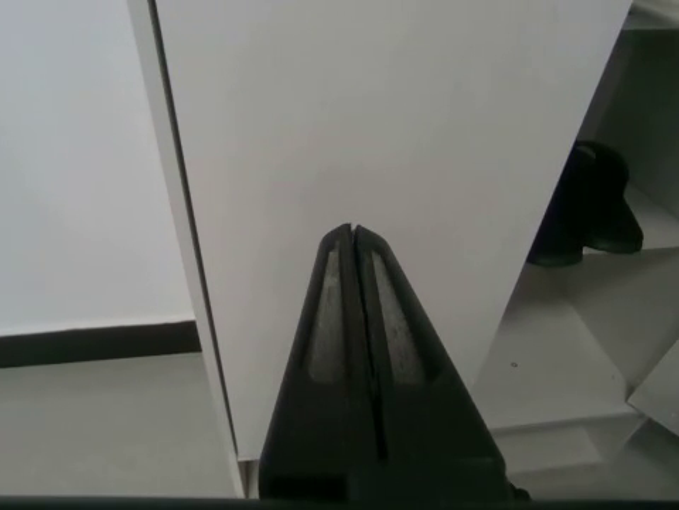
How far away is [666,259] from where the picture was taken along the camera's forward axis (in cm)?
51.9

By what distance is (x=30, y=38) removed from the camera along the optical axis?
435 millimetres

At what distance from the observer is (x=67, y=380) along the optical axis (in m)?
0.681

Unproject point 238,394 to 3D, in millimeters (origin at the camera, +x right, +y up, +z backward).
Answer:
(-84, -115, -375)

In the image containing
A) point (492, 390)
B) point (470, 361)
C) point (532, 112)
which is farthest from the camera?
point (492, 390)

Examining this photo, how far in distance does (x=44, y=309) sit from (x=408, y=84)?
2.070 ft

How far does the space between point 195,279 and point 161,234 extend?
0.345 metres

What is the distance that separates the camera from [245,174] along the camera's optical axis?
25.0 cm

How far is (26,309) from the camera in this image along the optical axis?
0.634 m

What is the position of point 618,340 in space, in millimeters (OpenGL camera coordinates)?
(351, -108, -597)

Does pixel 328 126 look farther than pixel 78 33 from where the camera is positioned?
No

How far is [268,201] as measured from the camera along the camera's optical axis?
0.263 metres

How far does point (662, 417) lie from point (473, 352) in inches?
11.67

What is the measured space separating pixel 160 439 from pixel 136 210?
1.053 ft

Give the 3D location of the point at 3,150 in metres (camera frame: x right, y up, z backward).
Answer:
(-0.376, 0.116, -0.495)

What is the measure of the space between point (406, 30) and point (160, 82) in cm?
11.7

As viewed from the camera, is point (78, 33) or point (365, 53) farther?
point (78, 33)

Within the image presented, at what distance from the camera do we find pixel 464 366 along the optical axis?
420 millimetres

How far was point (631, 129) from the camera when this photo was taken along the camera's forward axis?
0.562 m

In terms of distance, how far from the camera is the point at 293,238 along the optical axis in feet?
0.936

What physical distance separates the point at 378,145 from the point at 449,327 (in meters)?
0.183

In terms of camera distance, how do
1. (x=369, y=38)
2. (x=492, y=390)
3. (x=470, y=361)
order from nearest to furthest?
(x=369, y=38) < (x=470, y=361) < (x=492, y=390)

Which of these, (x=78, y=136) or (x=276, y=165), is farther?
(x=78, y=136)
